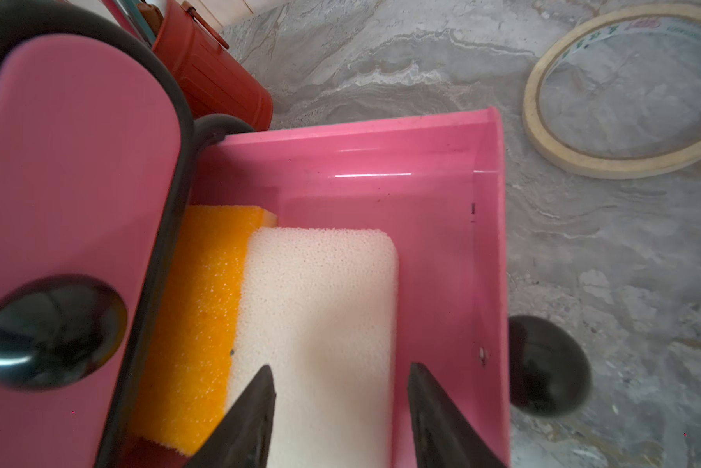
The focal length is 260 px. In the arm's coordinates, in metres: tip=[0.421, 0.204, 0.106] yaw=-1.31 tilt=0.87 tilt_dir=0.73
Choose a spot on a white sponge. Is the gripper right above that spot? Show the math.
White sponge: at (316, 308)
Where the gripper would land: (355, 376)
Offset right in the picture ≈ -0.013 m
Offset up in the picture ≈ 0.023 m
Picture right, in the arm's axes = (cos(yaw), sin(yaw)) = (cos(-1.31), sin(-1.31)) = (0.258, -0.966)
Picture up, in the arm's axes = (-sin(yaw), cos(yaw)) = (0.966, 0.258)
Move = offset right · picture right + offset up · picture up = -0.013 · (0.258, -0.966) + 0.023 · (0.966, 0.258) = (0.019, 0.018) m
New position = tip + move = (0.421, 0.204) + (0.019, 0.018) = (0.440, 0.222) m
Length of the move = √(0.019² + 0.018²) = 0.026 m
Lined up (within 0.02 m)? 0.026 ≥ 0.02, so no
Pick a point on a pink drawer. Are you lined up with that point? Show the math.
Pink drawer: at (390, 162)
Where the gripper would land: (355, 376)
Offset right in the picture ≈ 0.014 m
Offset up in the picture ≈ 0.088 m
Picture right, in the arm's axes = (cos(yaw), sin(yaw)) = (cos(-1.31), sin(-1.31)) = (0.258, -0.966)
Picture up, in the arm's axes = (-sin(yaw), cos(yaw)) = (0.966, 0.258)
Move = offset right · picture right + offset up · picture up = 0.014 · (0.258, -0.966) + 0.088 · (0.966, 0.258) = (0.089, 0.009) m
New position = tip + move = (0.421, 0.204) + (0.089, 0.009) = (0.510, 0.213) m
Length of the move = √(0.089² + 0.009²) = 0.089 m
Lined up (within 0.02 m)? 0.089 ≥ 0.02, so no
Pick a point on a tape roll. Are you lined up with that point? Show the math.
Tape roll: at (633, 88)
Where the gripper would land: (355, 376)
Offset right in the picture ≈ 0.135 m
Offset up in the picture ≈ 0.136 m
Picture right, in the arm's axes = (cos(yaw), sin(yaw)) = (cos(-1.31), sin(-1.31)) = (0.258, -0.966)
Picture up, in the arm's axes = (-sin(yaw), cos(yaw)) = (0.966, 0.258)
Move = offset right · picture right + offset up · picture up = 0.135 · (0.258, -0.966) + 0.136 · (0.966, 0.258) = (0.166, -0.095) m
New position = tip + move = (0.421, 0.204) + (0.166, -0.095) = (0.587, 0.109) m
Length of the move = √(0.166² + (-0.095)²) = 0.191 m
Lined up (within 0.02 m)? 0.191 ≥ 0.02, so no
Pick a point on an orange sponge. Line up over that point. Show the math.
Orange sponge: at (203, 315)
Where the gripper would land: (355, 376)
Offset right in the picture ≈ -0.079 m
Offset up in the picture ≈ 0.020 m
Picture right, in the arm's axes = (cos(yaw), sin(yaw)) = (cos(-1.31), sin(-1.31)) = (0.258, -0.966)
Picture up, in the arm's axes = (-sin(yaw), cos(yaw)) = (0.966, 0.258)
Move = offset right · picture right + offset up · picture up = -0.079 · (0.258, -0.966) + 0.020 · (0.966, 0.258) = (-0.001, 0.081) m
New position = tip + move = (0.421, 0.204) + (-0.001, 0.081) = (0.420, 0.285) m
Length of the move = √((-0.001)² + 0.081²) = 0.081 m
Lined up before moving (within 0.02 m)? 0.081 ≥ 0.02, so no
